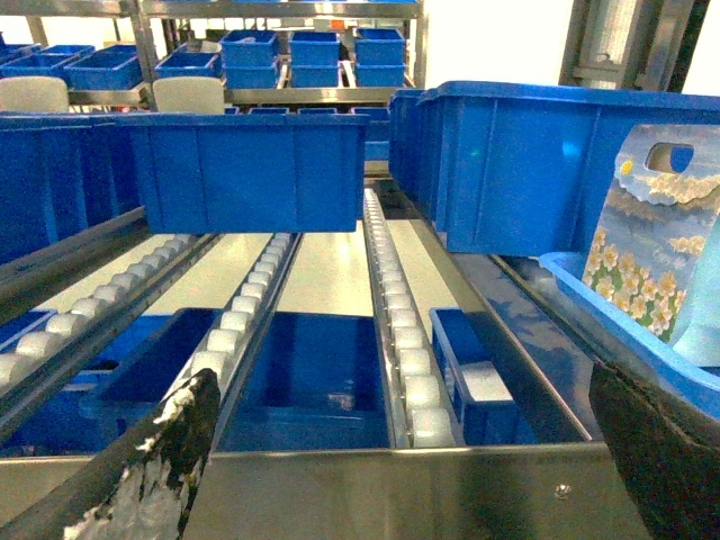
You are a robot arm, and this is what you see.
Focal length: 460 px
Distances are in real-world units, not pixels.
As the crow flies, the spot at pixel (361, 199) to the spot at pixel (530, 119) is 30.4 centimetres.
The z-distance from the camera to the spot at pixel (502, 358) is 32.4 centimetres.
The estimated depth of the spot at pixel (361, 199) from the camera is 68.5 centimetres.
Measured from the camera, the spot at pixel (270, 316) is 47.7 centimetres away.
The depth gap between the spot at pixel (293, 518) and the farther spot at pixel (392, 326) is 19.6 centimetres.
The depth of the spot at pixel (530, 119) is 43.3 centimetres.
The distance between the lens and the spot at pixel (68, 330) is 37.3 centimetres.
